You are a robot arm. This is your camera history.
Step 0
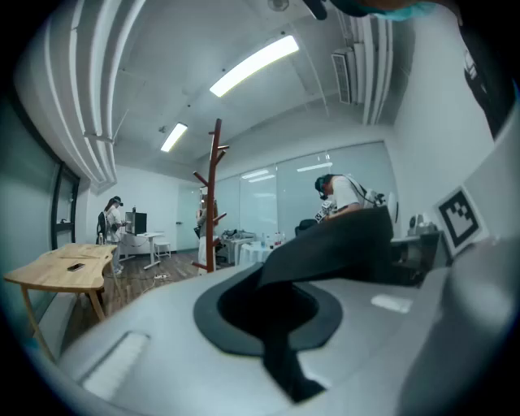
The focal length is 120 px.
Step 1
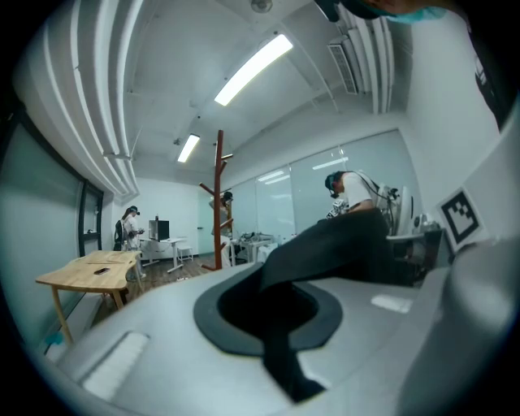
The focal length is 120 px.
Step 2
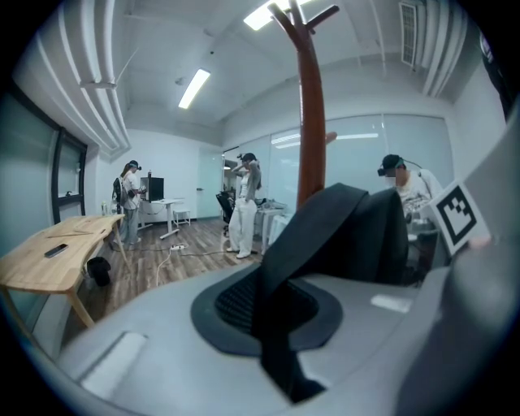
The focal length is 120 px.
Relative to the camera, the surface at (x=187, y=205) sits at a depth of 3.48 m.
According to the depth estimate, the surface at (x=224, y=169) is 4.16 m from the camera.
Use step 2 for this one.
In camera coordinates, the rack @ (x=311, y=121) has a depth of 0.12 m.
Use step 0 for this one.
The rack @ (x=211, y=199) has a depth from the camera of 0.57 m.
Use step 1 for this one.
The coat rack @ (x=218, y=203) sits 0.63 m from the camera.
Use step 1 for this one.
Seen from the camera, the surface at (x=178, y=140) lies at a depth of 2.42 m.
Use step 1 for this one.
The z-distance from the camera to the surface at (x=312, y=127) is 2.38 m.
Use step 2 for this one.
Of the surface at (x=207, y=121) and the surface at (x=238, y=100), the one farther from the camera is the surface at (x=207, y=121).
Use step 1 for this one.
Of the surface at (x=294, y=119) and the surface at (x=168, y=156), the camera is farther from the surface at (x=168, y=156).
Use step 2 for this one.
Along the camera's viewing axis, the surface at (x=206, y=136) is 3.60 m out.
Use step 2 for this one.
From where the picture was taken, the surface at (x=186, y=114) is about 2.99 m away.
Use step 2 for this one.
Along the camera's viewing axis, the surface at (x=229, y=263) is 1.75 m out.
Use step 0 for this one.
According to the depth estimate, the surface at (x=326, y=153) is 2.20 m from the camera.
